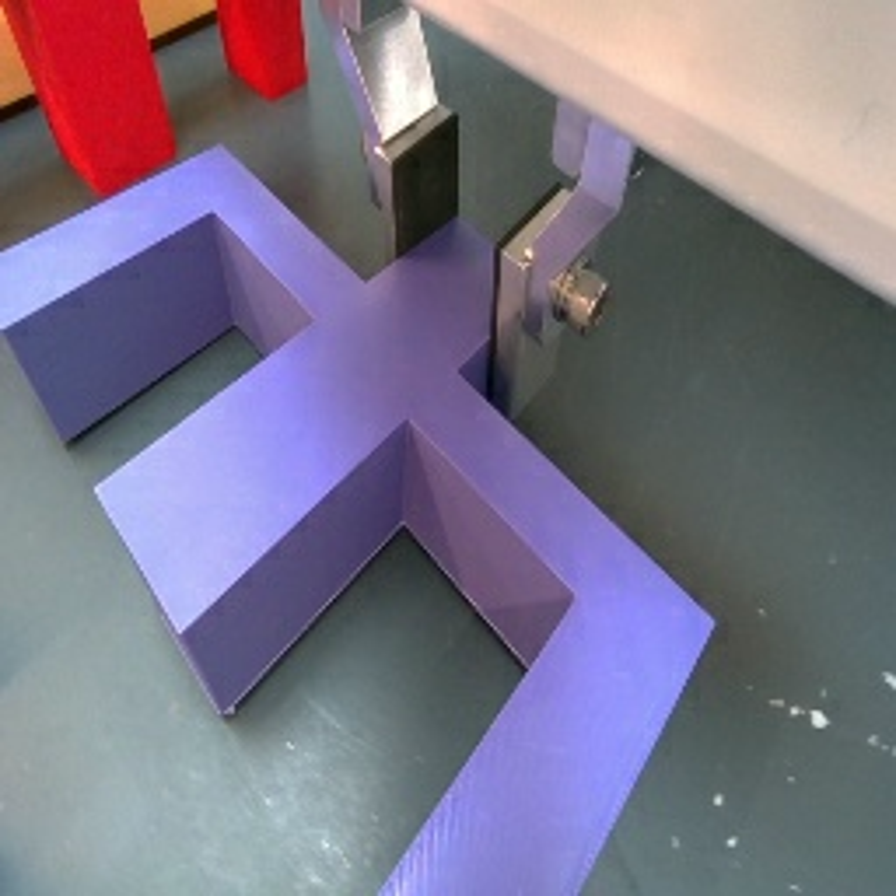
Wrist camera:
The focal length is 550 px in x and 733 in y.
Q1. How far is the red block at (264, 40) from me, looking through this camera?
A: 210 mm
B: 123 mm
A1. A

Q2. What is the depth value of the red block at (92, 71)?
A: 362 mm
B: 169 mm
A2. B

